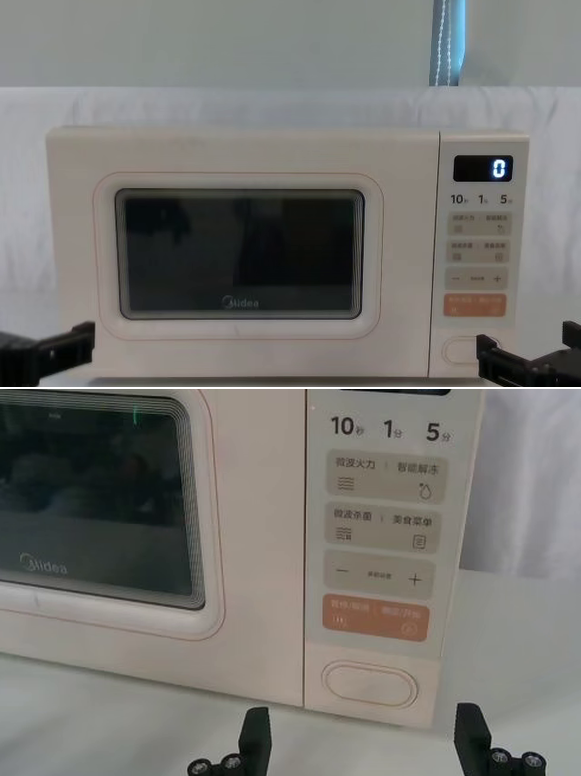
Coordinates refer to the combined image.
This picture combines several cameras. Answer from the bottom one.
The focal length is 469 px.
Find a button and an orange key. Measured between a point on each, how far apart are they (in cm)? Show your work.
Button: at (372, 685), depth ~ 28.1 cm
Orange key: at (374, 619), depth ~ 26.2 cm
Offset in the image plane ~ 4.2 cm
Depth offset = 28.1 - 26.2 = 1.9 cm
Distance = sqrt(offset in the image plane**2 + depth offset**2) = sqrt(4.2**2 + 1.9**2) = 4.6 cm
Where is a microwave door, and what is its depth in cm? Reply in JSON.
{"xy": [81, 492], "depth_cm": 27.5}
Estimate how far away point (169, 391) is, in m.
0.235
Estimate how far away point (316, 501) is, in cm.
24.1
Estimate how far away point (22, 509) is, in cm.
29.0
